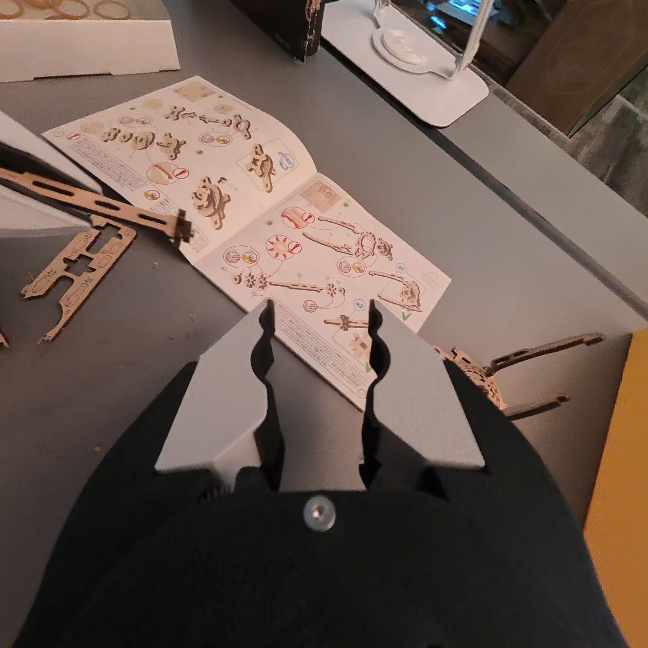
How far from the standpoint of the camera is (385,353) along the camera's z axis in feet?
0.316

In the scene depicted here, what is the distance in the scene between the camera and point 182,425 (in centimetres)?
7.1

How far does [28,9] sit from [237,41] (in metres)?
0.171

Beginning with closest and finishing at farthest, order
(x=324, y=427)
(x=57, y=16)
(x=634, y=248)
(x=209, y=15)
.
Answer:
(x=324, y=427)
(x=57, y=16)
(x=209, y=15)
(x=634, y=248)

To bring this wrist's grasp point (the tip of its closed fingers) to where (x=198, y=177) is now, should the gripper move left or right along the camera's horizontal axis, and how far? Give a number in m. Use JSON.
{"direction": "left", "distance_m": 0.088}

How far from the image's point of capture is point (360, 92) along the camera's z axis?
0.305 meters

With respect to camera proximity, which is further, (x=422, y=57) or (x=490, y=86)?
(x=490, y=86)

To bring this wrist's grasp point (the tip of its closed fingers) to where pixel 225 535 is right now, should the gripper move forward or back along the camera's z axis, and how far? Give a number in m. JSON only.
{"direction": "back", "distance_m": 0.106}

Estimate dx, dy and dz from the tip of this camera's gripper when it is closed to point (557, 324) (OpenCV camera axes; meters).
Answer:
(0.218, 0.014, 0.098)

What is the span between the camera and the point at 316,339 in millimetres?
189

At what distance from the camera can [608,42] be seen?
1.571 metres

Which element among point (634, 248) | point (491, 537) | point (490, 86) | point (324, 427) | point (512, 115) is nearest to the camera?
point (491, 537)

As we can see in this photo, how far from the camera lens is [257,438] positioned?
0.228 feet

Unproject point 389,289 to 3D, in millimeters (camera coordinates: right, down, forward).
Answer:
(53, -28, 220)

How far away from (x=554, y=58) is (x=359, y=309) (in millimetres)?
2703

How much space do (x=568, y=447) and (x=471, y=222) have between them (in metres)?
0.210

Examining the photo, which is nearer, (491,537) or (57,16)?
(491,537)

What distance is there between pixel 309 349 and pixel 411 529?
0.141 metres

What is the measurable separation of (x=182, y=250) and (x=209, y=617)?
18.6cm

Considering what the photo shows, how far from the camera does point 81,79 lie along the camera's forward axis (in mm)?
220

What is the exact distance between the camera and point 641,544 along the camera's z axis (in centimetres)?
15.5

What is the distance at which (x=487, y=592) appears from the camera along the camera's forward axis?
41 millimetres

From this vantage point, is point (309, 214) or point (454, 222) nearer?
point (309, 214)

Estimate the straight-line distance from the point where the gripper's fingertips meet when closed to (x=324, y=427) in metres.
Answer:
0.080

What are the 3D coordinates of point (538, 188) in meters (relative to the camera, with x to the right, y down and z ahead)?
(0.255, -0.161, 0.323)

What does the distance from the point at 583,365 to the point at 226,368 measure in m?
0.304

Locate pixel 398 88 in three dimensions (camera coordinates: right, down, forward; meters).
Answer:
(0.087, -0.277, 0.319)
